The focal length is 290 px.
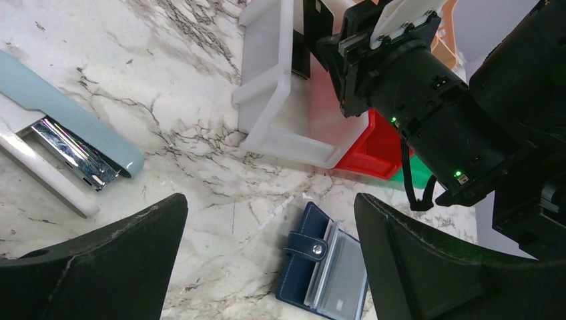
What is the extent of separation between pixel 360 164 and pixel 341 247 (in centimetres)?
10.2

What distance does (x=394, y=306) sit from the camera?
0.099 m

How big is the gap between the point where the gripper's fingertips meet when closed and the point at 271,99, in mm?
111

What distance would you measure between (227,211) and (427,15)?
22.3 centimetres

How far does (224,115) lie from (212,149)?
0.121ft

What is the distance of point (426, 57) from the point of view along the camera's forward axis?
0.201 meters

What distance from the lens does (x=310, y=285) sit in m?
0.299

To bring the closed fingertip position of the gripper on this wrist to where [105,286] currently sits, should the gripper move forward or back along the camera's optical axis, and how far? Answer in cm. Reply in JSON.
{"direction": "back", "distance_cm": 7.0}

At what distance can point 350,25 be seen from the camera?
203mm

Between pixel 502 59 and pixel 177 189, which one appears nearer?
pixel 502 59

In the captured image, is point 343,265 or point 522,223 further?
point 343,265

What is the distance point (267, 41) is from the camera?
25.9 cm

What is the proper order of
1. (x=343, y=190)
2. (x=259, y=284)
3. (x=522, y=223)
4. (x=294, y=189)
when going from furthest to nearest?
(x=343, y=190) > (x=294, y=189) > (x=259, y=284) > (x=522, y=223)

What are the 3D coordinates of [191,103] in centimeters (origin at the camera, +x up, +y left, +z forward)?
(5.4, 8.5, 25.8)

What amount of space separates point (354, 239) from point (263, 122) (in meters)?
0.219

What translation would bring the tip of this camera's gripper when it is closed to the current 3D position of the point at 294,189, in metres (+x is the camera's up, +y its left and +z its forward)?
(-0.011, -0.018, 0.178)

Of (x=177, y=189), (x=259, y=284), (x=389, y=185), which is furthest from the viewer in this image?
(x=389, y=185)

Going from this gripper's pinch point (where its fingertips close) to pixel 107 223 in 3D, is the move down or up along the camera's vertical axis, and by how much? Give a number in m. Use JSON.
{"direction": "down", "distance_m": 0.024}

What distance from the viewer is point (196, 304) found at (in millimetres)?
238

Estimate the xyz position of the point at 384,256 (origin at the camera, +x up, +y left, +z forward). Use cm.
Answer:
(-3.5, -3.7, 10.7)

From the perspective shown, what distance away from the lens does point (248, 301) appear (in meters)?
0.270

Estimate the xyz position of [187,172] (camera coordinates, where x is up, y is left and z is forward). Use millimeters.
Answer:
(-8, 84, 248)

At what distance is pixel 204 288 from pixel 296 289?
0.307 feet

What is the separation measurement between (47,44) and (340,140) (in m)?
0.258

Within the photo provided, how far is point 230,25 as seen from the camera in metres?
0.299

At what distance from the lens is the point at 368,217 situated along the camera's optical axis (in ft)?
0.417
